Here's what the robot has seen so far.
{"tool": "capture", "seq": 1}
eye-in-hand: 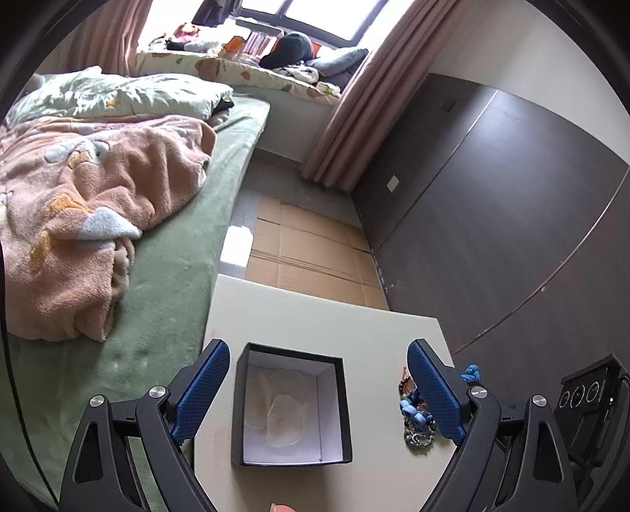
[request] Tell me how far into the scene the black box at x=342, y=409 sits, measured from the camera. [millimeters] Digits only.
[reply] 212
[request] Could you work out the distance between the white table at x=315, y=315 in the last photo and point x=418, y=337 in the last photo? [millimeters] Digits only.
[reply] 208
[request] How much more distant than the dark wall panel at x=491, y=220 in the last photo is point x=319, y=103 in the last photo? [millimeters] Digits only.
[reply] 590
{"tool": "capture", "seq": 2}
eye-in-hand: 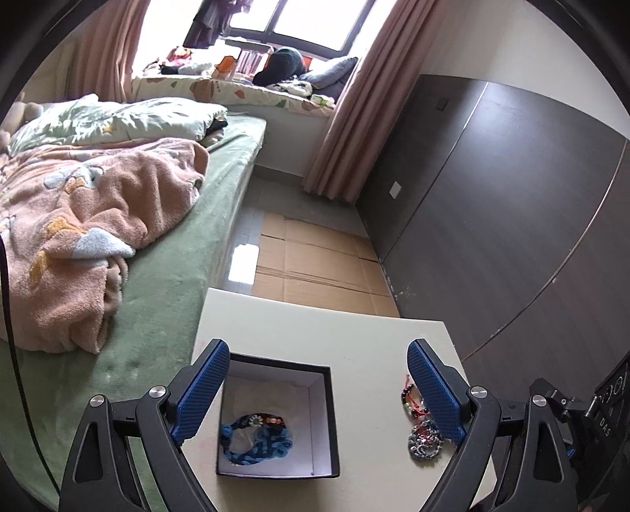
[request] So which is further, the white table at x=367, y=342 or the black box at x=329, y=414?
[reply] white table
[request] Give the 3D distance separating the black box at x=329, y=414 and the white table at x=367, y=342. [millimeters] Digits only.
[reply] 159
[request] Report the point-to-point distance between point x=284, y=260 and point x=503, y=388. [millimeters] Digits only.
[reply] 1007
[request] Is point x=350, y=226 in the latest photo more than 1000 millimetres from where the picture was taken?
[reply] Yes.
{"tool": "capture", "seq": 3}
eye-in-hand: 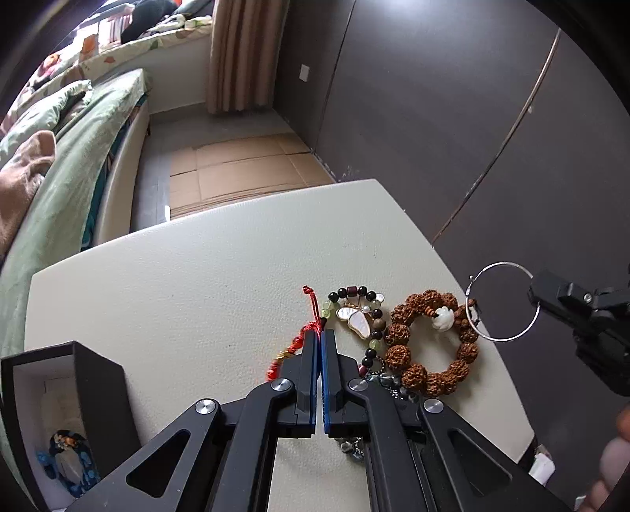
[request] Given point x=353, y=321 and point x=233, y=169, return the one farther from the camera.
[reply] point x=233, y=169
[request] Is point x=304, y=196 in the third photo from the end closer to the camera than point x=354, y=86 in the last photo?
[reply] No.
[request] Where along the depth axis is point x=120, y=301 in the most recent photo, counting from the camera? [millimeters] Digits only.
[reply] 144
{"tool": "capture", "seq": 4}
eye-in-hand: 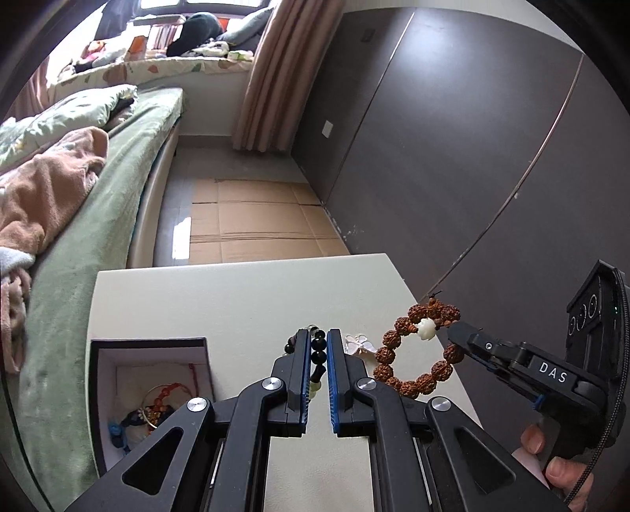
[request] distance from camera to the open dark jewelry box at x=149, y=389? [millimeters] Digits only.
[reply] 157
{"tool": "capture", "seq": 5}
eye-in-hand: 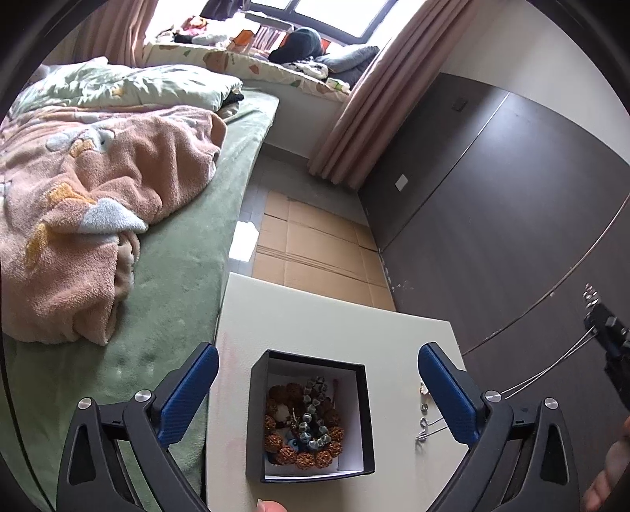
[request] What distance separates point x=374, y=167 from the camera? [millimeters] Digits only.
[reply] 1624
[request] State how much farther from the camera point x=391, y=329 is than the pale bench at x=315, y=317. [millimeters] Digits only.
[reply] 51
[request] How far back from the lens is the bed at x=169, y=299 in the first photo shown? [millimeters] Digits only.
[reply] 253
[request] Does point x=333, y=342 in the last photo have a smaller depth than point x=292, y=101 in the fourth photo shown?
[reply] Yes.
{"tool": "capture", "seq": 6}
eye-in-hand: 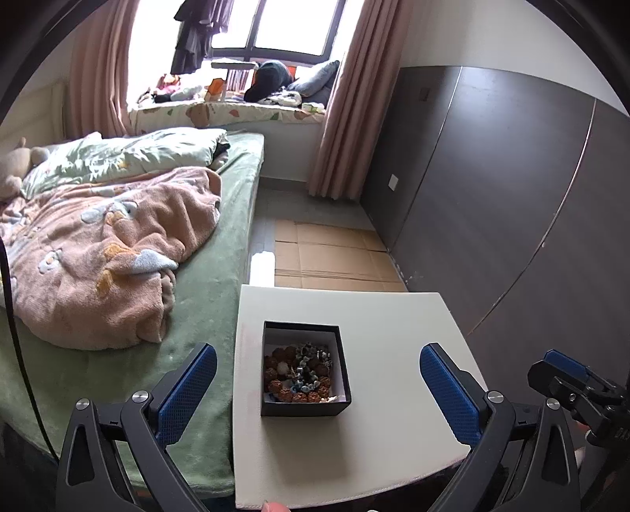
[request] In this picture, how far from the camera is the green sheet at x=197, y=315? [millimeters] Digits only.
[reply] 349
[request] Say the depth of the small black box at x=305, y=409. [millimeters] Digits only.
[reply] 249
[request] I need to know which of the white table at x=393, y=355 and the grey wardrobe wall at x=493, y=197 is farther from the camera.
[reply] grey wardrobe wall
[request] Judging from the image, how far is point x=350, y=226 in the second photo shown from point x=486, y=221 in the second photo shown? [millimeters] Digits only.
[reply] 954
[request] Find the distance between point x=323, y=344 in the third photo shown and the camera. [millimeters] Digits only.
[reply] 107
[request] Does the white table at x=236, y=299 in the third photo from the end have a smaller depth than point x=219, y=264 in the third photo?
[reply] No.
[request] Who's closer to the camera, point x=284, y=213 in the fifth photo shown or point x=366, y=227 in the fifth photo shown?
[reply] point x=284, y=213 in the fifth photo shown
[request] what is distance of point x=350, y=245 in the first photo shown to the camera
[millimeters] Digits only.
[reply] 1342
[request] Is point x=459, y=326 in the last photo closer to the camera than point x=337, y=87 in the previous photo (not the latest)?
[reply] Yes.
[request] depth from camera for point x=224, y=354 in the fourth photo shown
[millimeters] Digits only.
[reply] 216
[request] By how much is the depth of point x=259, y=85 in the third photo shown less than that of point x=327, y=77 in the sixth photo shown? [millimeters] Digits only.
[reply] 284
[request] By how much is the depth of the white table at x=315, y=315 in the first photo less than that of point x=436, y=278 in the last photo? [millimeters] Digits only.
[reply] 638
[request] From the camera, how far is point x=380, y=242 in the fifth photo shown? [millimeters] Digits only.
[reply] 1365
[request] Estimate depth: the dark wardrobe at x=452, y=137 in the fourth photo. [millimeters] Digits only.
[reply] 554
